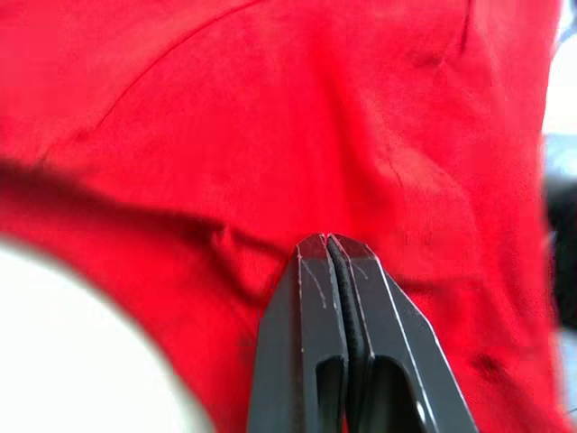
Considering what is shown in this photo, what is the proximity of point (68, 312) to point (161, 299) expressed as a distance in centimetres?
2.2

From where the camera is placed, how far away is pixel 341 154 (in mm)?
103

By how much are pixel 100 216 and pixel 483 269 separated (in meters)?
0.104

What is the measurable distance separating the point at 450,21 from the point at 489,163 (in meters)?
0.054

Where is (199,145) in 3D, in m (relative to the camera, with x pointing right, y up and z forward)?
(-0.023, 0.018, 0.091)

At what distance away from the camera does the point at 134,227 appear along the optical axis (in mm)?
85

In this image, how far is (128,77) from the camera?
0.294 ft

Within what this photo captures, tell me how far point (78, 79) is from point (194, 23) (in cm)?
3.5

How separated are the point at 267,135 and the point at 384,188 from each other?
0.036m

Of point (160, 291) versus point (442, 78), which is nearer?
point (160, 291)

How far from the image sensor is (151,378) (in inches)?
3.25

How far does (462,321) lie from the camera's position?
0.097 meters

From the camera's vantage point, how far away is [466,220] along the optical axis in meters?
0.102

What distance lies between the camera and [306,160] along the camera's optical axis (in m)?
0.101

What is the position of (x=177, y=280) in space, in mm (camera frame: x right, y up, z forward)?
(-27, -16, 87)

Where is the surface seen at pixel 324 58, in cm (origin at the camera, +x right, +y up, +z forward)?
(1.1, 4.8, 10.8)

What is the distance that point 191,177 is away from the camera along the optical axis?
88mm

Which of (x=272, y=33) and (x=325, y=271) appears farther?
(x=272, y=33)

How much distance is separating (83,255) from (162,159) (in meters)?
0.030

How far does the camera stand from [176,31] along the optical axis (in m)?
0.098

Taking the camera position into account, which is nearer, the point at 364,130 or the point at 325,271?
the point at 325,271
